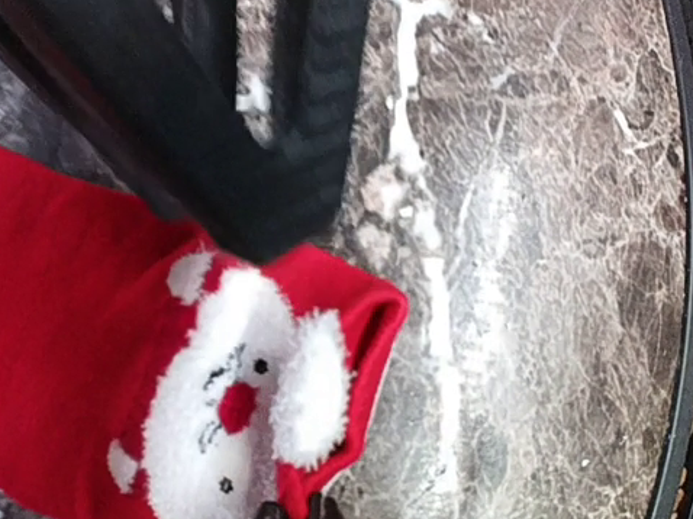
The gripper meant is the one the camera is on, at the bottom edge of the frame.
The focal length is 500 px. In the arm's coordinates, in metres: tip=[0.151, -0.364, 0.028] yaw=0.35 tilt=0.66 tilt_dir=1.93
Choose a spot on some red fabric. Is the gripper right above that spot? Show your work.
Red fabric: pixel (2, 297)
Where the gripper would land: (298, 494)
Gap right in the image ≈ -0.076 m
Gap up in the image ≈ 0.047 m
Image right, in the arm's axes = (cos(yaw), sin(yaw)) = (cos(0.35), sin(0.35)) = (0.939, 0.343)
Image up, in the arm's axes = (-sin(yaw), cos(yaw)) = (-0.343, 0.939)
Move = gap right × image right + gap up × image up = -0.076 × (0.939, 0.343) + 0.047 × (-0.343, 0.939) = (-0.087, 0.018) m
Target = tip + move = (0.151, -0.364) + (-0.087, 0.018) = (0.064, -0.346) m
Distance to move = √((-0.087)² + 0.018²) = 0.089 m
Lined up (within 0.02 m)? 0.089 ≥ 0.02, so no
